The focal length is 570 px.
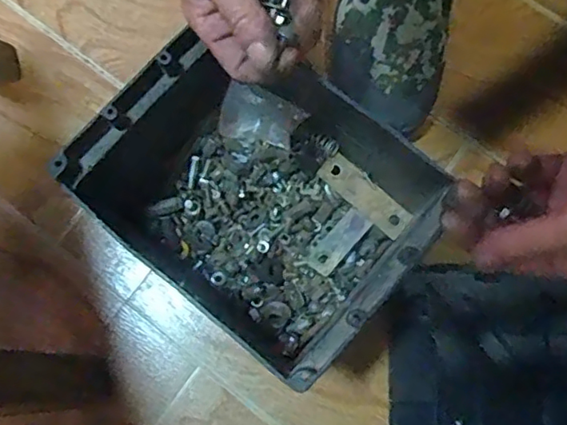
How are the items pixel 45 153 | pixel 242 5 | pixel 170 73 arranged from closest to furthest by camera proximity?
pixel 242 5, pixel 170 73, pixel 45 153

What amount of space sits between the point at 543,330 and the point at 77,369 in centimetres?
39.3

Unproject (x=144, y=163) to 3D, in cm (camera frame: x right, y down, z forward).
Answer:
(-11.3, -4.0, 46.5)

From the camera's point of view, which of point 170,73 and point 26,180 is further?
point 26,180

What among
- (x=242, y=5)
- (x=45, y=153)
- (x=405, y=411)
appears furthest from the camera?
(x=45, y=153)

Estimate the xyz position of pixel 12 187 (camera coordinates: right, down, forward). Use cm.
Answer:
(-24.5, -2.3, 51.7)

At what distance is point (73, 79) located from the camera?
1.785ft

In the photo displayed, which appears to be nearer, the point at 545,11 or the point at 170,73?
the point at 170,73

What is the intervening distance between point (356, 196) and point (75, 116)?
0.276 m

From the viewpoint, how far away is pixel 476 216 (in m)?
0.337

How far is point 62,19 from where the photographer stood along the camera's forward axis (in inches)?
21.81

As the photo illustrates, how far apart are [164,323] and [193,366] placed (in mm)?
44

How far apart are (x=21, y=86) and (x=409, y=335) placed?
1.378 feet

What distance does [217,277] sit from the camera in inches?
18.88

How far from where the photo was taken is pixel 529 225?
0.964 ft

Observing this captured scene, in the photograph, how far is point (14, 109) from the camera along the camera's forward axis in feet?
1.732

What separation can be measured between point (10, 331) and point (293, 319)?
239mm

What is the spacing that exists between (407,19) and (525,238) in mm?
253

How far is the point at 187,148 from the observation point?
0.478 metres

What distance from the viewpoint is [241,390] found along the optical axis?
486mm

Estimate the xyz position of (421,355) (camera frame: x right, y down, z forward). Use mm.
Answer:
(116, 120, 482)

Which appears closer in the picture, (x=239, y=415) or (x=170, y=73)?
(x=170, y=73)

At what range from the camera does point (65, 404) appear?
0.480 meters
